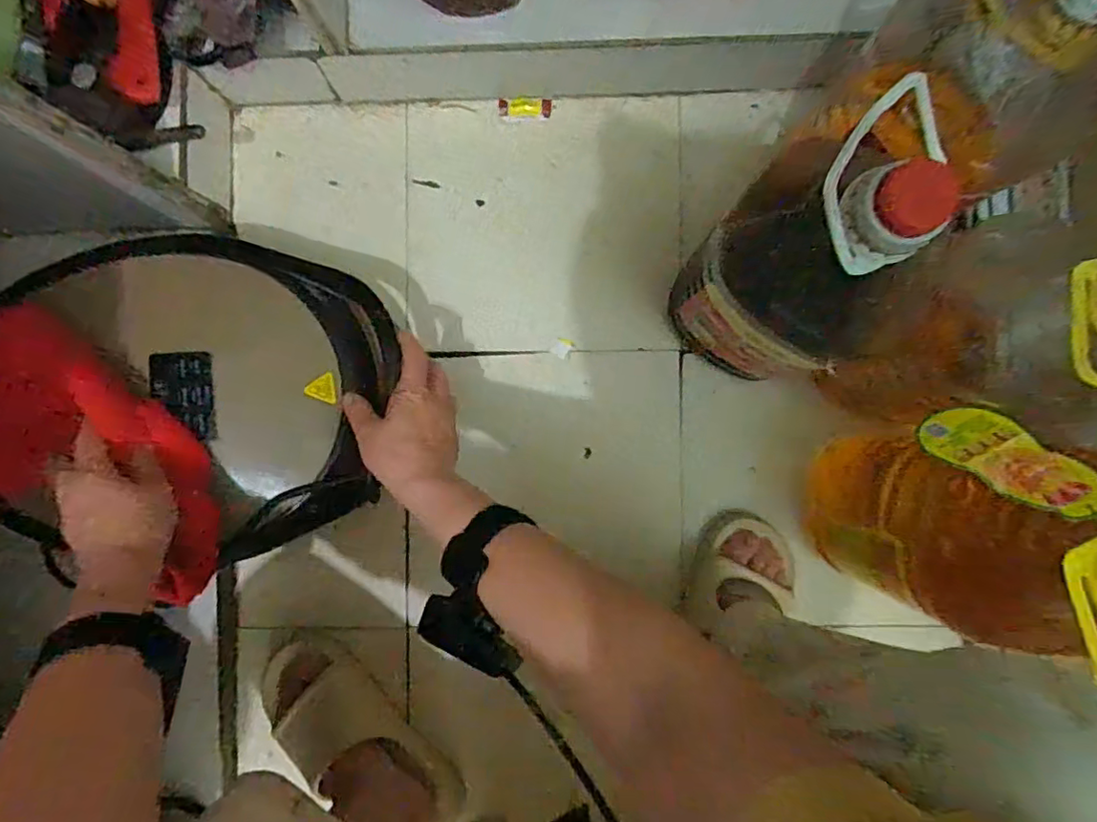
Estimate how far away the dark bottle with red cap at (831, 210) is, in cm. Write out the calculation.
Edge pixels: (931, 75), (696, 354)
Actual size ≈ 29.2 cm
Size in the image = √((931 − 696)² + (354 − 75)²) = 365 px
Focal length ≈ 600 px
Depth = focal length × actual size ÷ size in the image = 600 × 29.2 ÷ 365 = 48.0 cm
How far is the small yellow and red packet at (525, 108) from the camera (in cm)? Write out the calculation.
Edge pixels: (497, 107), (552, 108)
Actual size ≈ 6.1 cm
Size in the image = √((552 − 497)² + (108 − 107)²) = 55 px
Depth = focal length × actual size ÷ size in the image = 600 × 6.1 ÷ 55 = 66.5 cm
